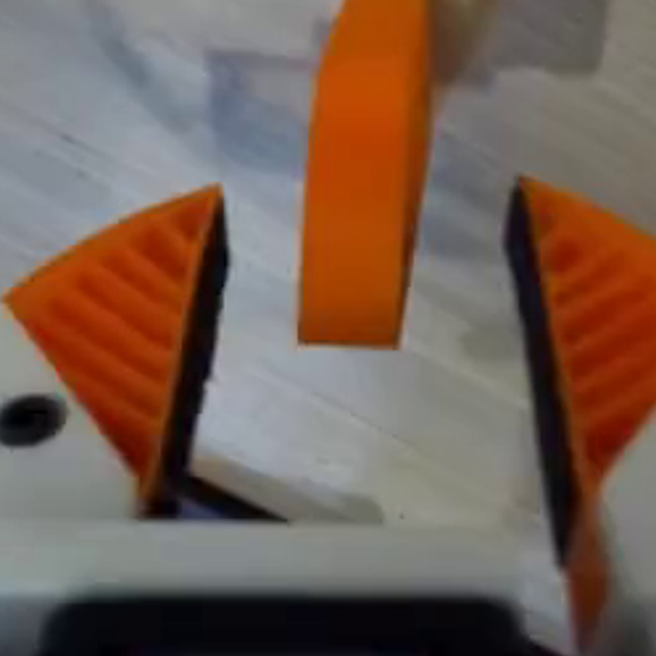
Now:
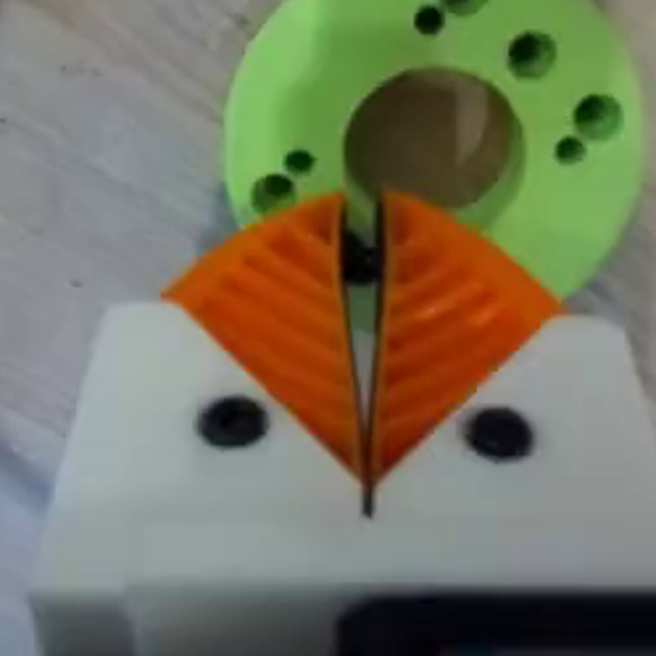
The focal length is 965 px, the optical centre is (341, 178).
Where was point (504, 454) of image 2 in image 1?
on the gripper
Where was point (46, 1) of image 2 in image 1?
out of view
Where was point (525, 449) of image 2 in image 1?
on the gripper
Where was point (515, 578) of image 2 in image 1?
on the gripper
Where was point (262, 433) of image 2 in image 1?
on the gripper
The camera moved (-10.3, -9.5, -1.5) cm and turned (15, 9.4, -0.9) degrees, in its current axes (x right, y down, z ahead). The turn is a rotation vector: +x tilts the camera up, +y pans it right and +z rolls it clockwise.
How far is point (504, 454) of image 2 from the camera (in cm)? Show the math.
Same point in image 1: it moves with the camera, so can't triangulate
Estimated depth ≈ 13.6 cm
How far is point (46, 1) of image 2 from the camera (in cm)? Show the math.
Same point in image 1: out of view, so can't triangulate
Estimated depth ≈ 21.1 cm
